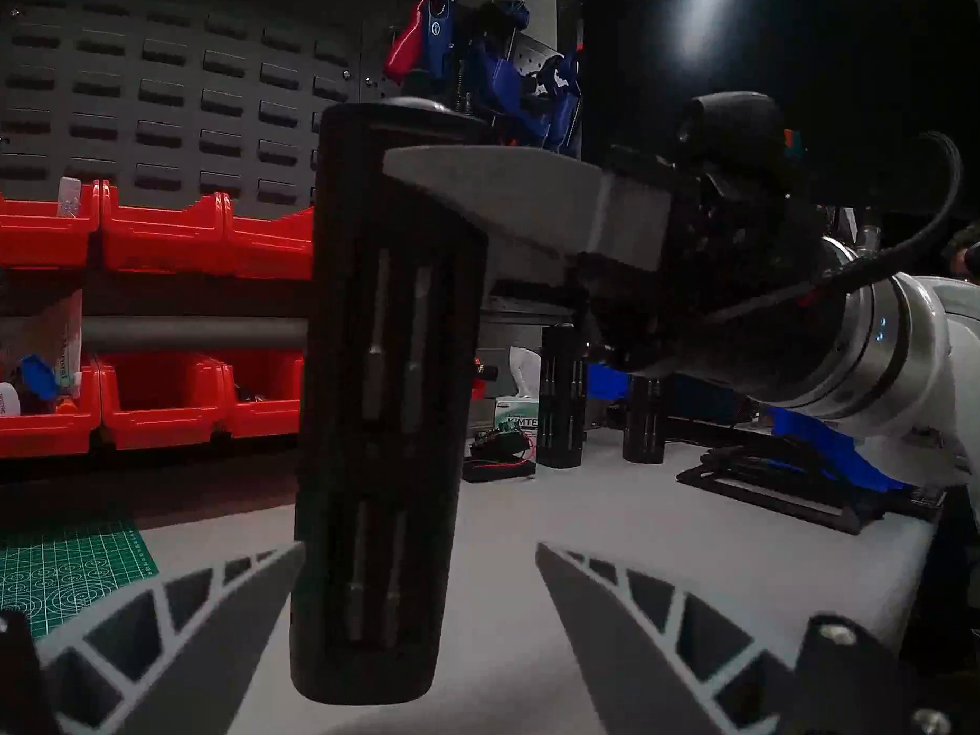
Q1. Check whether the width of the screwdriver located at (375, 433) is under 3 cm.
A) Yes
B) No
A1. B

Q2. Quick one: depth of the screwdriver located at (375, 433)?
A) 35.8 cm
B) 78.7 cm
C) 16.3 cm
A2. C

